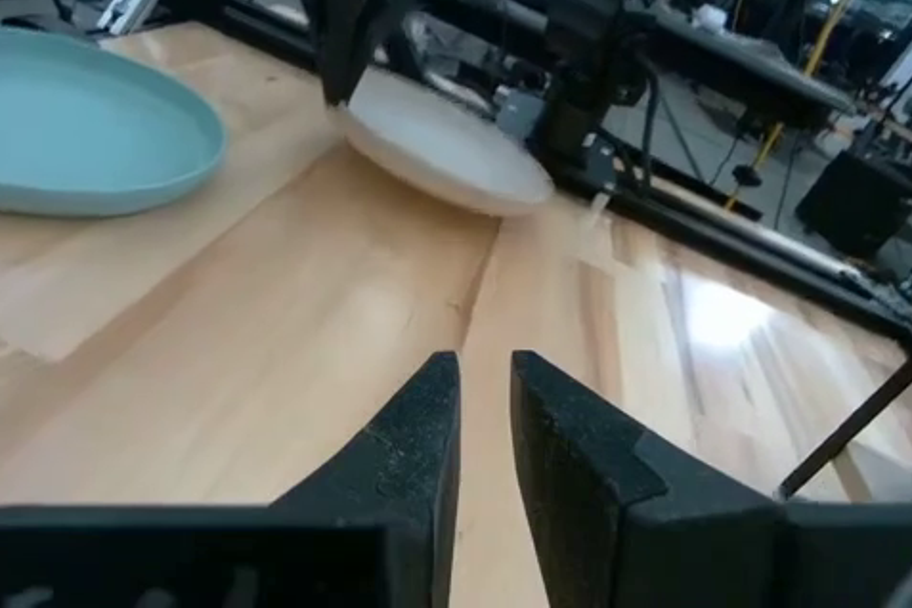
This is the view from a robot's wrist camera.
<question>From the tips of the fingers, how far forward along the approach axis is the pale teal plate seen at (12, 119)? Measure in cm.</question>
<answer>24.2 centimetres</answer>
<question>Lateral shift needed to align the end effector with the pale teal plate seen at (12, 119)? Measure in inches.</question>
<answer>9.4 inches left</answer>
